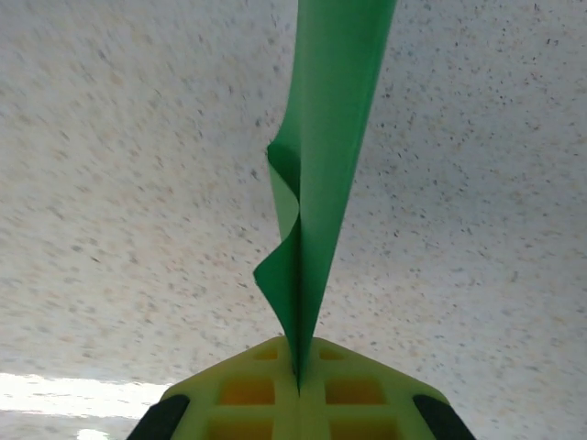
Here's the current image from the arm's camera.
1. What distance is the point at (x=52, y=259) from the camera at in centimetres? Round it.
20 cm
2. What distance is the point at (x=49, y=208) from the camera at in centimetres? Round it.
20 cm
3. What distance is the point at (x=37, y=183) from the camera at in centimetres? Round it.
20 cm
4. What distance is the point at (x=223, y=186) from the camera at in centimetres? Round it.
22 cm
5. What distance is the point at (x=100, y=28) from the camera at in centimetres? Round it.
21 cm
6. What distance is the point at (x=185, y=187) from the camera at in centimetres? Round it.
21 cm
